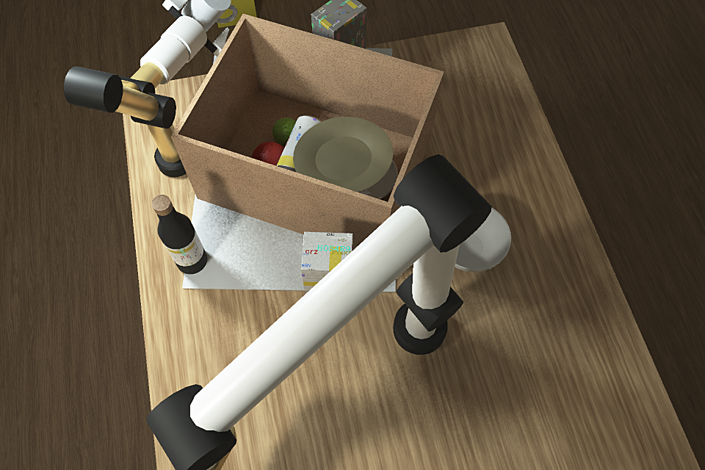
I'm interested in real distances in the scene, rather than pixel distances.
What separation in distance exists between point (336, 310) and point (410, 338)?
473 millimetres

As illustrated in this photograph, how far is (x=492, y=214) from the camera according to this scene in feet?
4.140

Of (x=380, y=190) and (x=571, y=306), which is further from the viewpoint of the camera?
(x=380, y=190)

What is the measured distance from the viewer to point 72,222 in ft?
7.077

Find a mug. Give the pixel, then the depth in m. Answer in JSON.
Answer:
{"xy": [208, 12], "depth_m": 1.308}

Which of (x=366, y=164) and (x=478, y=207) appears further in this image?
(x=366, y=164)

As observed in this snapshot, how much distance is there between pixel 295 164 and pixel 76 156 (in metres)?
1.374

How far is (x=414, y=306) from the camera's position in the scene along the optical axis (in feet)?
3.371

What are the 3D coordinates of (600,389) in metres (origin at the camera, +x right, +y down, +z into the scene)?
(0.441, 0.275, 1.158)

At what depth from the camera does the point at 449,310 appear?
1017 mm

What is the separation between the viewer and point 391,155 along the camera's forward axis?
1199 millimetres

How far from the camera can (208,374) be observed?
1165 millimetres

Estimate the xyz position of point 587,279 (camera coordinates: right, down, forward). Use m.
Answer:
(0.450, 0.085, 1.250)

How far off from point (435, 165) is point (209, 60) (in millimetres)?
1954

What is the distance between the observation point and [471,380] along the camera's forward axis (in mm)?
1163

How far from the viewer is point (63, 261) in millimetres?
2096

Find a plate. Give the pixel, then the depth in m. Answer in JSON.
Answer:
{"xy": [344, 153], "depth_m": 1.226}

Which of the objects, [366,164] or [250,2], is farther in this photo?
[250,2]

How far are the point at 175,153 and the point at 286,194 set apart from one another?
286mm
